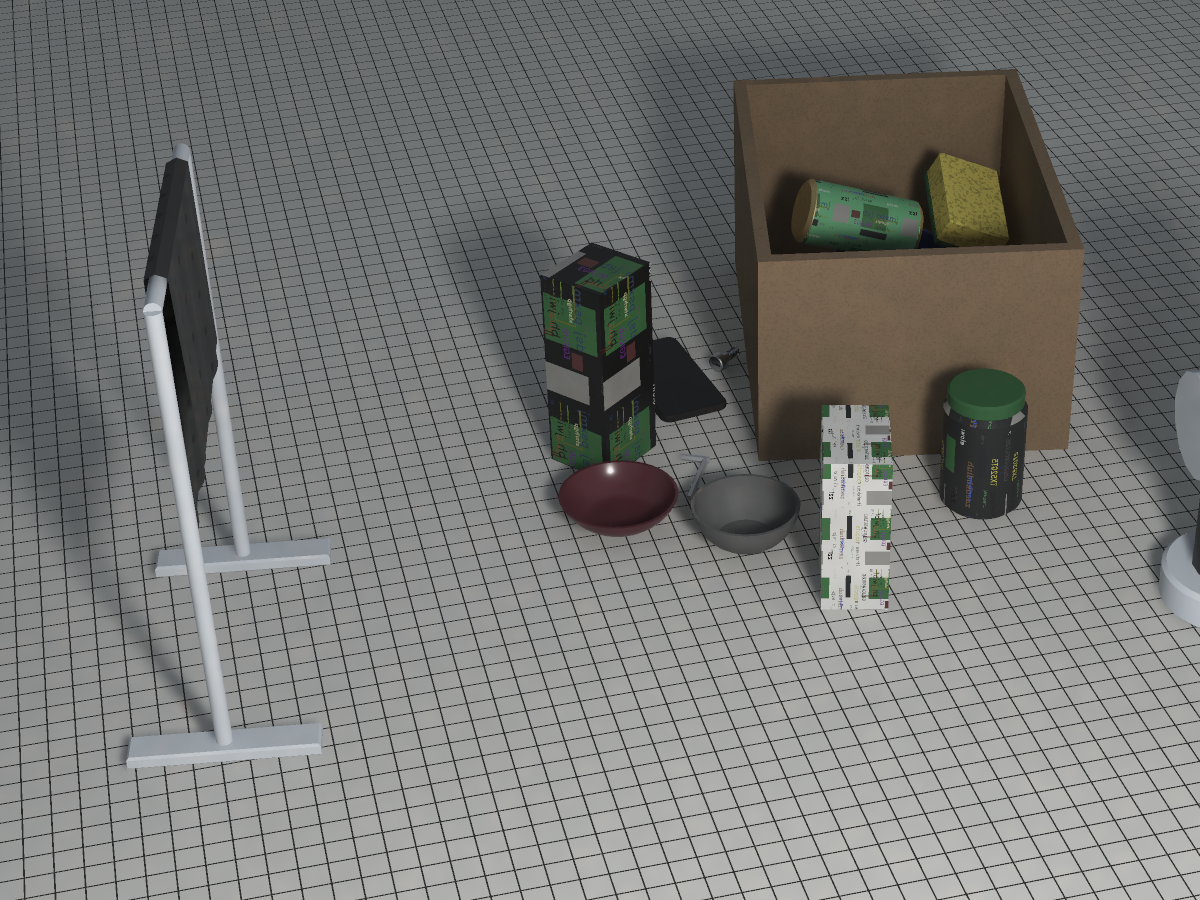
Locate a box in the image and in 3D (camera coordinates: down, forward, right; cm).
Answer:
[855,507], at (4.9, 201.5, 21.9)

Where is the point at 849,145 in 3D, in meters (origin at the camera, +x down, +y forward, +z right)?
(-0.327, 2.521, 0.268)

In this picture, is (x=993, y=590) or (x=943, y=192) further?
(x=943, y=192)

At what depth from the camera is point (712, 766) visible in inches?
75.17

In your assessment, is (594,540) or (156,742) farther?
(594,540)

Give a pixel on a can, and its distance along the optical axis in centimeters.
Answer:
(854,218), 237.5 centimeters

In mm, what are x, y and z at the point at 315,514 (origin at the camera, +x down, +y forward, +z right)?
(61, 2234, -271)

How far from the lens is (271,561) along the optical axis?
215.6 centimetres

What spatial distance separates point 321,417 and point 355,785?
0.568 metres

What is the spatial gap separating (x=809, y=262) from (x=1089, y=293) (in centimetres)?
49.5

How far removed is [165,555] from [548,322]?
0.416 metres

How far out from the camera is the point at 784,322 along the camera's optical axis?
219.4 cm

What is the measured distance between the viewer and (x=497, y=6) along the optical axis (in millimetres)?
3252

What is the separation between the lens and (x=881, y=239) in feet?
7.832

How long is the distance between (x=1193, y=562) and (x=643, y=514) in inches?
19.83

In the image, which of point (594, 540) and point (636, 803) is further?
point (594, 540)

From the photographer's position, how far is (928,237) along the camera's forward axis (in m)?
2.435

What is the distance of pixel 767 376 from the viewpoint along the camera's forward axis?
87.67 inches

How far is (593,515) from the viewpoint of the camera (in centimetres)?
220.7
